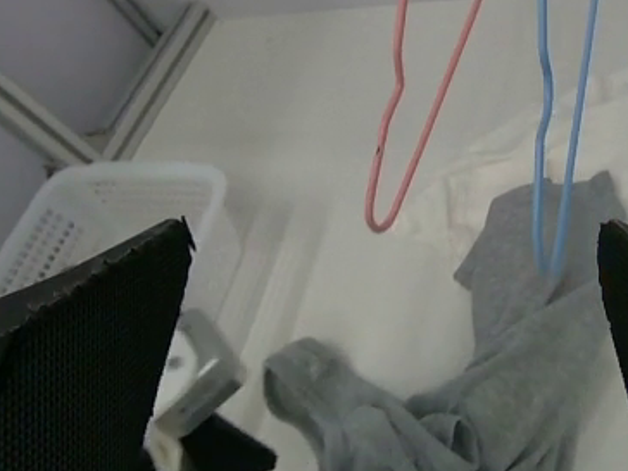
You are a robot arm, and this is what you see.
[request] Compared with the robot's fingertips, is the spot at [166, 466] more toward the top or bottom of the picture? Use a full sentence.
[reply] The spot at [166, 466] is closer to the bottom edge than the robot's fingertips.
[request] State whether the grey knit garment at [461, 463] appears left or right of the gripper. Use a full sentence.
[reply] Horizontally, the grey knit garment at [461, 463] is offset from the gripper to the right.
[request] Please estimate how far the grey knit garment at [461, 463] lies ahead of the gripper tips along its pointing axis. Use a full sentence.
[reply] Moving straight along its axis, the tool tip reaches the level of the grey knit garment at [461, 463] after 4.3 cm.
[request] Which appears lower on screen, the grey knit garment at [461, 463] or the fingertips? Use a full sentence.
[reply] The grey knit garment at [461, 463] is lower in the picture.
